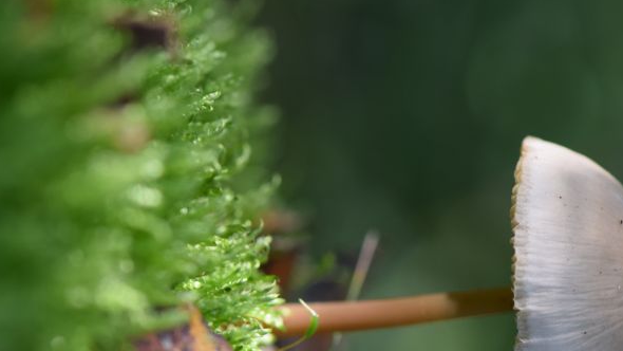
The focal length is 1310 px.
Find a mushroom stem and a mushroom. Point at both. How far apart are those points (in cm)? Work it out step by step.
Mushroom stem: pixel (394, 310), depth ≈ 15.7 cm
Mushroom: pixel (558, 282), depth ≈ 14.8 cm
Offset in the image plane ≈ 1.8 cm
Depth offset = 15.7 - 14.8 = 0.9 cm
Straight-line distance = √(offset in the image plane² + depth offset²) = √(1.8² + 0.9²) = 2.0 cm
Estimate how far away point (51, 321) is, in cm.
10.7
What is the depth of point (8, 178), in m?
0.105
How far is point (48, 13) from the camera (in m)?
0.109
